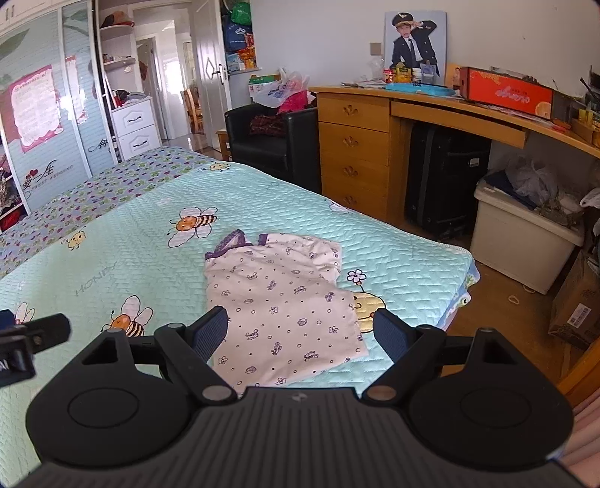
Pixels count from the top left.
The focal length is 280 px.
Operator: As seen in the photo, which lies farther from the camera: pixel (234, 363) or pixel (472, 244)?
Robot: pixel (472, 244)
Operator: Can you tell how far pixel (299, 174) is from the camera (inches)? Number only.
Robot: 55.3
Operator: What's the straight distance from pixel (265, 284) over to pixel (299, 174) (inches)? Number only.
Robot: 42.2
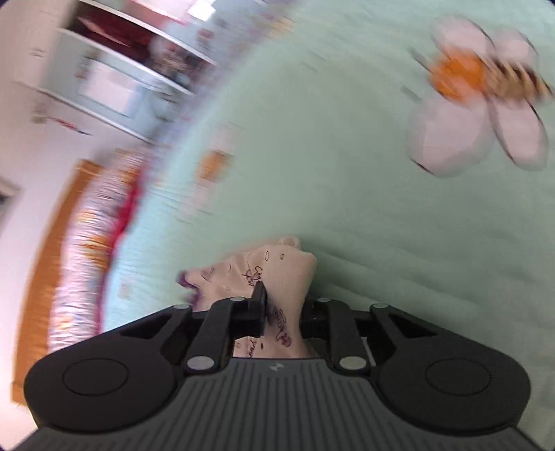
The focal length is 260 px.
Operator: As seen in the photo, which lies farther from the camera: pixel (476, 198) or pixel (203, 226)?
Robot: pixel (203, 226)
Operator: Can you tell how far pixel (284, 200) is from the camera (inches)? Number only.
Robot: 9.0
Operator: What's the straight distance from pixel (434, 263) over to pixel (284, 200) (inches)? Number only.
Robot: 5.7
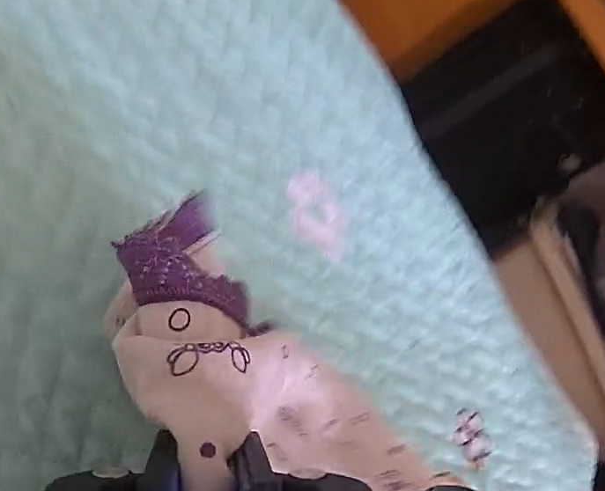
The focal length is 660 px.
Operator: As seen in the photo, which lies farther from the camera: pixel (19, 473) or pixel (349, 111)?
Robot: pixel (349, 111)
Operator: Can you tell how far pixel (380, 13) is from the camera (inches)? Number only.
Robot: 42.9
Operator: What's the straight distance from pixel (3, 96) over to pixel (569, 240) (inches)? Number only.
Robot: 47.6
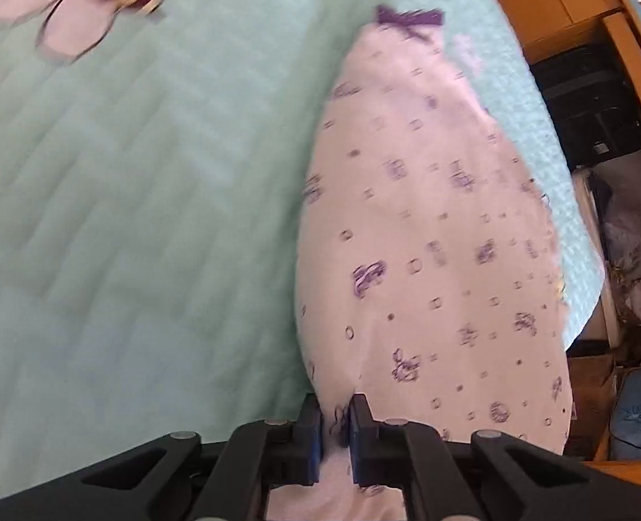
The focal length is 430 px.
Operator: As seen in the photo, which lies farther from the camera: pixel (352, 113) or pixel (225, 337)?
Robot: pixel (352, 113)
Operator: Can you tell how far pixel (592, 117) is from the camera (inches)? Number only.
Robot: 38.9
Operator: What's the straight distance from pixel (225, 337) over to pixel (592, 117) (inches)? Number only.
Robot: 48.8
